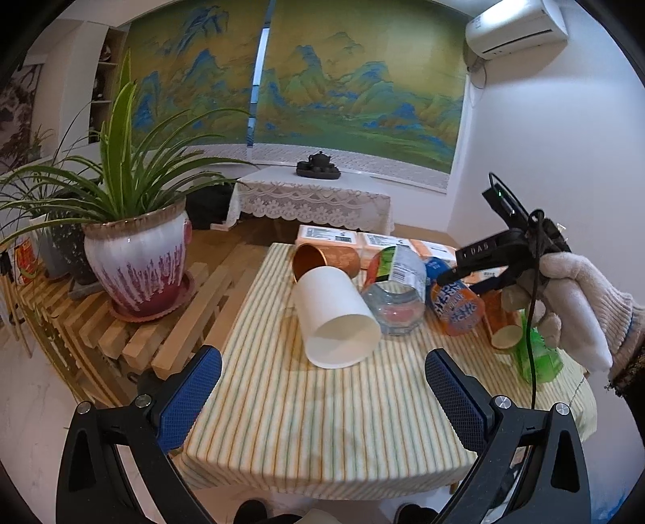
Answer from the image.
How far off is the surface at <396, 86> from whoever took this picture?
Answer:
129.1 centimetres.
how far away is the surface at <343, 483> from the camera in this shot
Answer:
Roughly 14.4 centimetres from the viewpoint.
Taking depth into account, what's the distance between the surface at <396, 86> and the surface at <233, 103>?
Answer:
Around 114.0 centimetres, point to point.
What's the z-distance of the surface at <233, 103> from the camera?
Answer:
Somewhere near 135.1 centimetres.
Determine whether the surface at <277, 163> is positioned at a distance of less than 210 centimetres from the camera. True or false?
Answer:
true
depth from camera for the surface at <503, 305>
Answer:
Approximately 24.5 centimetres.
